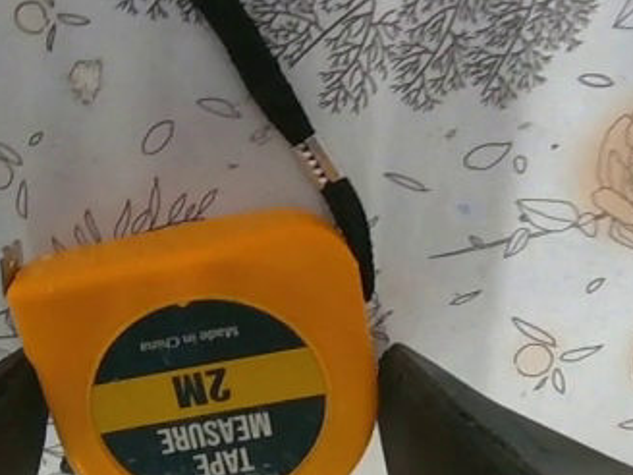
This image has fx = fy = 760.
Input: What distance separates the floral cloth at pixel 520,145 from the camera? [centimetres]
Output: 14.3
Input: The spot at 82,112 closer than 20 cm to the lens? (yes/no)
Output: Yes
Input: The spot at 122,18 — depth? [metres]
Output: 0.128
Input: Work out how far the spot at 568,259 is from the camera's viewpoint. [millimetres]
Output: 152
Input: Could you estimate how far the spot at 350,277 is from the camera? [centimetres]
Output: 13.0
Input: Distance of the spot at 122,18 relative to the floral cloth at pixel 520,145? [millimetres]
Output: 74
